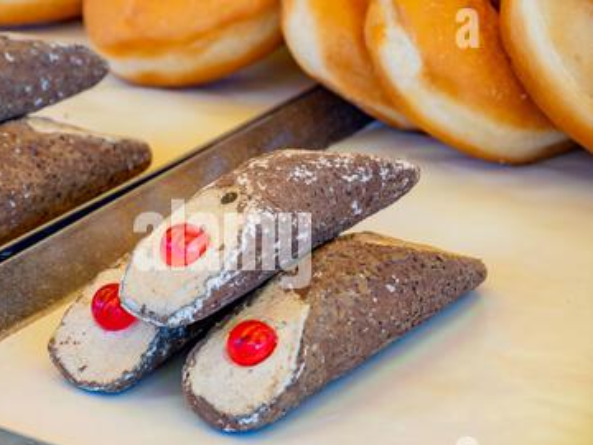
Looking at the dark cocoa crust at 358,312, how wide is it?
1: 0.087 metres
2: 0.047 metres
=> 2
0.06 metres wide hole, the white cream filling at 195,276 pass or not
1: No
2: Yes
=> 2
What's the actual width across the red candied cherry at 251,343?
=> 0.020 metres
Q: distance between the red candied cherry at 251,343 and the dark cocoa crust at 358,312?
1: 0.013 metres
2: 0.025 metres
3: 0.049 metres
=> 3
